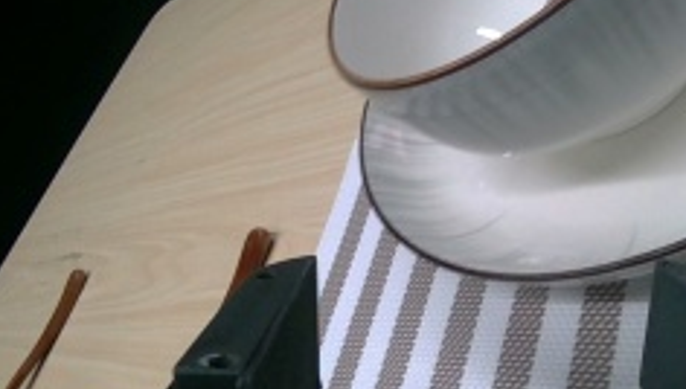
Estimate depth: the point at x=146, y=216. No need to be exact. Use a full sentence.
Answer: The point at x=146, y=216 lies at roughly 17 inches from the camera.
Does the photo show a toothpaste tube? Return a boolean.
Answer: False
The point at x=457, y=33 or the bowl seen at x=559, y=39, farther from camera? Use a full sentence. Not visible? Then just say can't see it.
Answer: In terms of distance to the camera, between the point at x=457, y=33 and the bowl seen at x=559, y=39 the larger belongs to the point at x=457, y=33.
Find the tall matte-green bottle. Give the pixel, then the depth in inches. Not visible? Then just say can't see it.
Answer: can't see it
